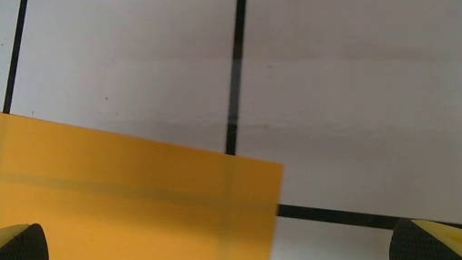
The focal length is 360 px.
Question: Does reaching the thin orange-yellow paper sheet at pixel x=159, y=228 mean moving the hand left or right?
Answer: left

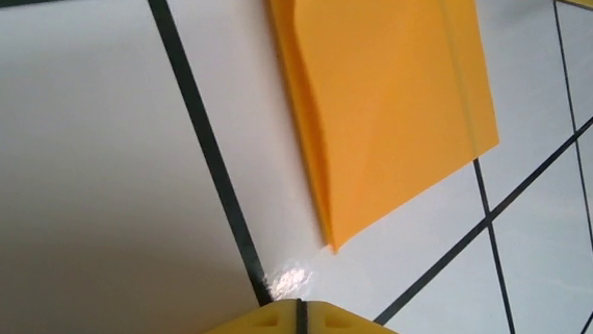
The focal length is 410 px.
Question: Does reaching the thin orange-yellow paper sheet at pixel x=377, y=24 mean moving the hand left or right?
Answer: right

